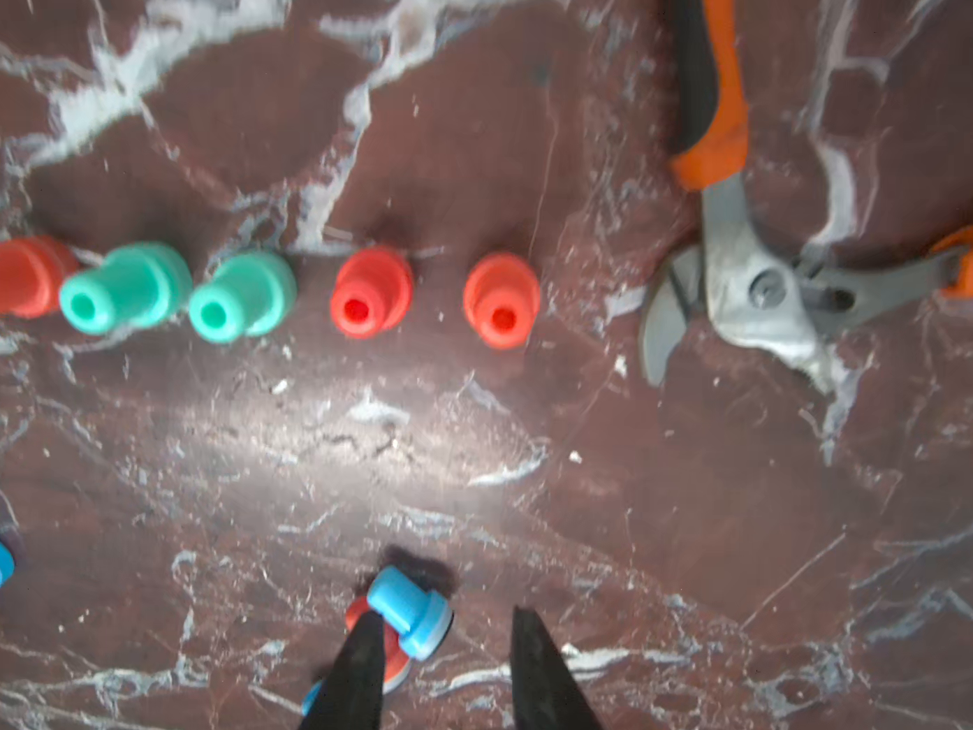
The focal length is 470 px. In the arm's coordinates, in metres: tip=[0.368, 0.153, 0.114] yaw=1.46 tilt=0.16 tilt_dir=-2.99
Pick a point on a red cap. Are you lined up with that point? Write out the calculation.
Red cap: at (20, 272)
Where the gripper would land: (459, 418)
Offset right in the image ≈ -0.150 m
Offset up in the image ≈ 0.057 m
Image right, in the arm's axes = (cos(yaw), sin(yaw)) = (cos(1.46), sin(1.46)) = (0.111, 0.994)
Image up, in the arm's axes = (-sin(yaw), cos(yaw)) = (-0.994, 0.111)
Move = offset right * image right + offset up * image up = -0.150 * (0.111, 0.994) + 0.057 * (-0.994, 0.111) = (-0.073, -0.143) m
New position = tip + move = (0.368, 0.153) + (-0.073, -0.143) = (0.295, 0.010) m
Distance to move = sqrt((-0.073)^2 + (-0.143)^2) = 0.161 m
Lined up (within 0.02 m)? 0.161 >= 0.02, so no
